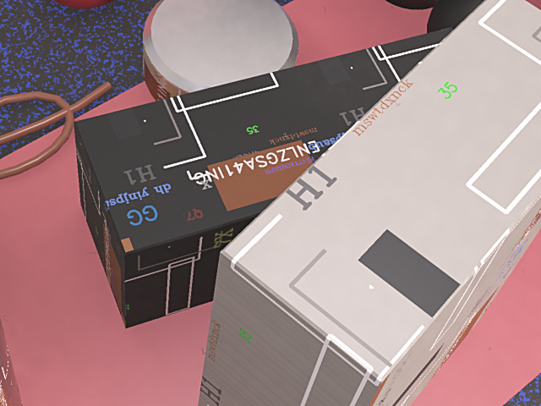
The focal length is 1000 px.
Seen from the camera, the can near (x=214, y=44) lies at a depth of 54 centimetres.
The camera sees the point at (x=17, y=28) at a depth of 58 centimetres.
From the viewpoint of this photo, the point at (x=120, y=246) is 43 centimetres away.
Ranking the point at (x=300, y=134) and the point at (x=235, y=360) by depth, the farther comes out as the point at (x=300, y=134).
